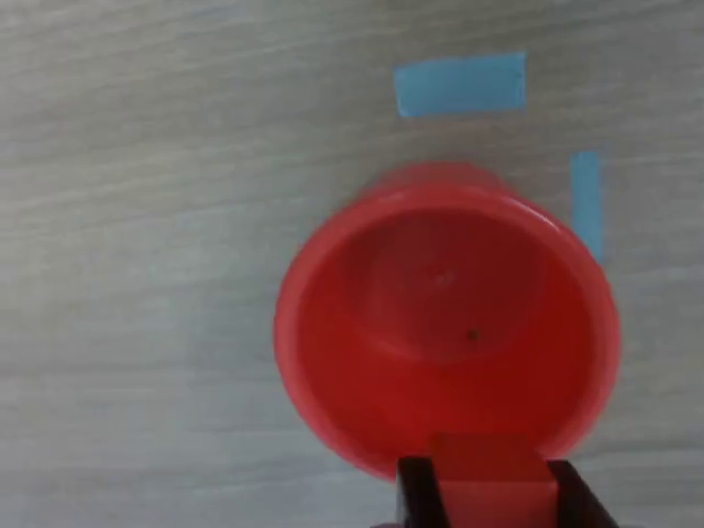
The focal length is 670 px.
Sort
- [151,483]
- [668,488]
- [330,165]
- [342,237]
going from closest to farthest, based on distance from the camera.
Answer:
1. [342,237]
2. [330,165]
3. [668,488]
4. [151,483]

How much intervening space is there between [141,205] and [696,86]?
203 mm

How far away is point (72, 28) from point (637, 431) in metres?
0.264

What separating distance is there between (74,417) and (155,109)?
14.5cm

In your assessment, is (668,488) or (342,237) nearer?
(342,237)

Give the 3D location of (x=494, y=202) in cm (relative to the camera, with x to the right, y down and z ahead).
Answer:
(3.6, -1.6, 17.1)

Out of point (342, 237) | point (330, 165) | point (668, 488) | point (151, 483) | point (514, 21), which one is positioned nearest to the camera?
point (342, 237)

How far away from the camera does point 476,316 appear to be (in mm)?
254

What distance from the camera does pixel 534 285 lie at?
247 millimetres

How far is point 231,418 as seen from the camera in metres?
0.293

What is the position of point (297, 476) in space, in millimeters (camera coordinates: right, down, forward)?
(-24, 94, 299)

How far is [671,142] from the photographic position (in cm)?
23.3

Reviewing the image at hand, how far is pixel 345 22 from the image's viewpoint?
0.231 meters

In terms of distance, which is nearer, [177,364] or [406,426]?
[406,426]

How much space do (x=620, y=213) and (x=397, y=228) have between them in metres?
0.080

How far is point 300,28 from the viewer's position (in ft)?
0.766

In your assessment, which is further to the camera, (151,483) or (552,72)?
(151,483)

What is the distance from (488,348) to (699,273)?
3.17 inches

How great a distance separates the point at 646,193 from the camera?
0.788 ft

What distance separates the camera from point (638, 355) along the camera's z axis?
262 millimetres

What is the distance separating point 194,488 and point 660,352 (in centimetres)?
20.7

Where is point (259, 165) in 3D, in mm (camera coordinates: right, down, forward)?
(-34, -38, 252)

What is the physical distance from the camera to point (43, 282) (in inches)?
10.99
